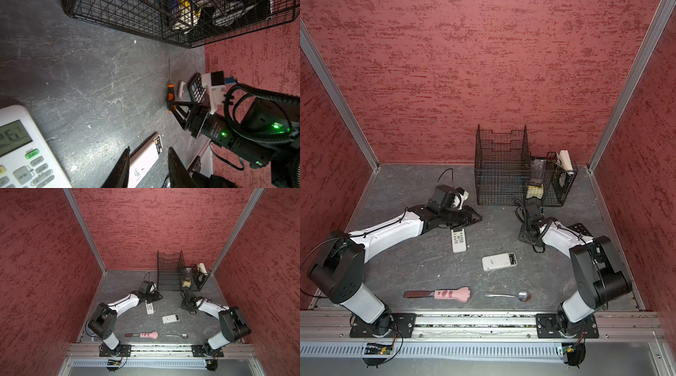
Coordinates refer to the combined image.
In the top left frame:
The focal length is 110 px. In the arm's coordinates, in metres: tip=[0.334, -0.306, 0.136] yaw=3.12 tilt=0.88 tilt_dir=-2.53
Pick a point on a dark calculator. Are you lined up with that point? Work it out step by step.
Dark calculator: pixel (198, 87)
Going straight down, the gripper lands at: (97, 125)
Gap right in the image ≈ 0.394 m
Gap up in the image ≈ 0.075 m
Image right, in the arm's axes = (cos(yaw), sin(yaw)) = (cos(3.12), sin(3.12)) = (-1.000, 0.022)
Image up, in the arm's axes = (-sin(yaw), cos(yaw)) = (-0.022, -1.000)
Move = gap right * image right + gap up * image up = 0.394 * (-1.000, 0.022) + 0.075 * (-0.022, -1.000) = (-0.396, -0.066) m
Goal = tip + move = (0.334, -0.306) + (-0.396, -0.066) = (-0.062, -0.372) m
Distance to move = sqrt((-0.396)^2 + (-0.066)^2) = 0.401 m
Lined up (within 0.02 m)? 0.401 >= 0.02, so no
